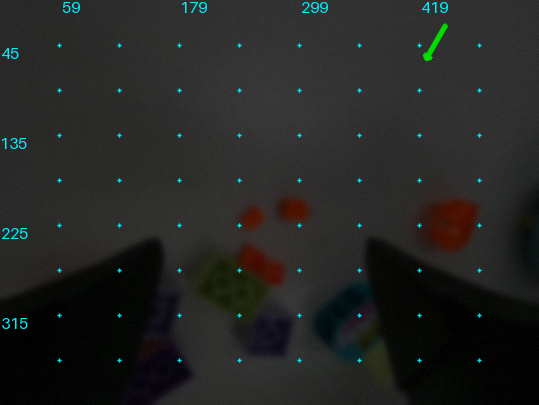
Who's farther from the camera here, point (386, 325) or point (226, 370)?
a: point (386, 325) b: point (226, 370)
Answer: b
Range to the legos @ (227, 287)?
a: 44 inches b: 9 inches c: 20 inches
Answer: b
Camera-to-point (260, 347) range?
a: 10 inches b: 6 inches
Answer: a
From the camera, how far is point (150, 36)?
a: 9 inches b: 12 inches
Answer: a
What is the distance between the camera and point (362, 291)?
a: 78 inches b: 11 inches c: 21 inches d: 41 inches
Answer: b
